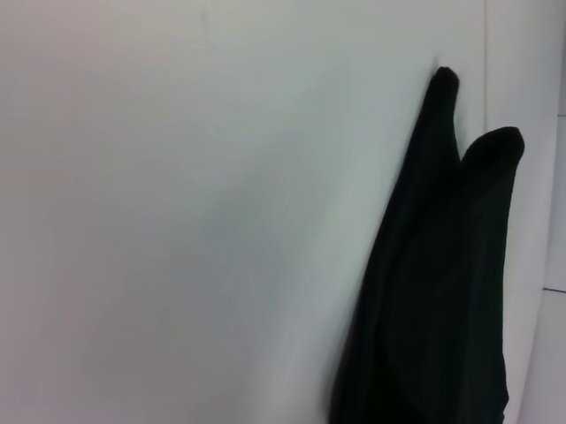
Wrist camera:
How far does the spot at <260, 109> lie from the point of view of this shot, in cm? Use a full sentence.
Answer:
Measured from the camera, the spot at <260, 109> is 12.2 cm away.
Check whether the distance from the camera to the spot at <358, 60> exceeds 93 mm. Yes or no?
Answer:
yes
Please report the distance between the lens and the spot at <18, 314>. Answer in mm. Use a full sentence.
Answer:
Along the camera's viewing axis, the spot at <18, 314> is 75 mm out.
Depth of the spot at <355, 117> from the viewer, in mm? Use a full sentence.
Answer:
The estimated depth of the spot at <355, 117> from the camera is 172 mm.
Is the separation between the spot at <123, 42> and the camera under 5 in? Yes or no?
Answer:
yes
